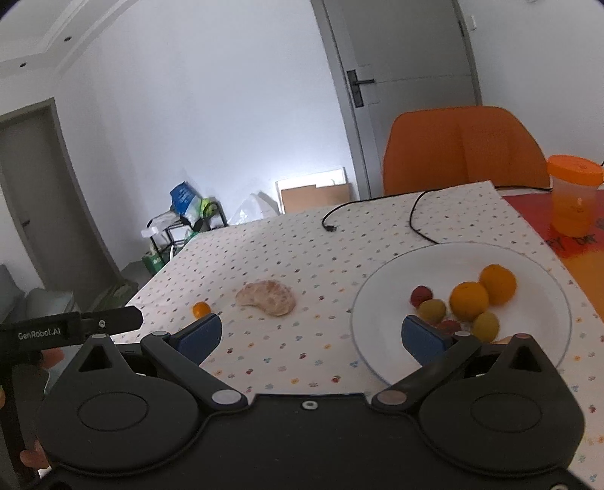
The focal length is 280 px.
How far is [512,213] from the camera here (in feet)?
1.26

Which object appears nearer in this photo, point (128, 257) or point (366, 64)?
point (366, 64)

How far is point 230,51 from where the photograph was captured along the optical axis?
1.45 meters

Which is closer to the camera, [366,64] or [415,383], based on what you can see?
[415,383]

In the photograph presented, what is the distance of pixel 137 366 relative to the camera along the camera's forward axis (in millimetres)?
72

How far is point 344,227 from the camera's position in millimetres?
497

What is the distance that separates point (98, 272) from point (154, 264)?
82.7 centimetres

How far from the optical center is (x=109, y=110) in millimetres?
1730

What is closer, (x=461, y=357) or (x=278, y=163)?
(x=461, y=357)

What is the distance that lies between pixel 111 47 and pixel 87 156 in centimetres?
109.4

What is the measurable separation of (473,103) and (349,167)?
929 mm

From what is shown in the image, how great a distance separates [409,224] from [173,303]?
405mm

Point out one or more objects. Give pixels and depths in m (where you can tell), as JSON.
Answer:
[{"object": "plate", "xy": [533, 301], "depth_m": 0.206}, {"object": "pomelo", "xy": [266, 297], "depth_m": 0.352}, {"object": "orange", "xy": [200, 308]}]

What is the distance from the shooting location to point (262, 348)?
290 millimetres

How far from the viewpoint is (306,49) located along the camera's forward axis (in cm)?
139.8

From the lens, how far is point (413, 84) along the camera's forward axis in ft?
4.55

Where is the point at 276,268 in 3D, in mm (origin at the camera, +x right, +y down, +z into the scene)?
(-53, 30, 431)

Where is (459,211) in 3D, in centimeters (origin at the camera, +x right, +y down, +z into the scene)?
(26.0, -6.6, 44.0)
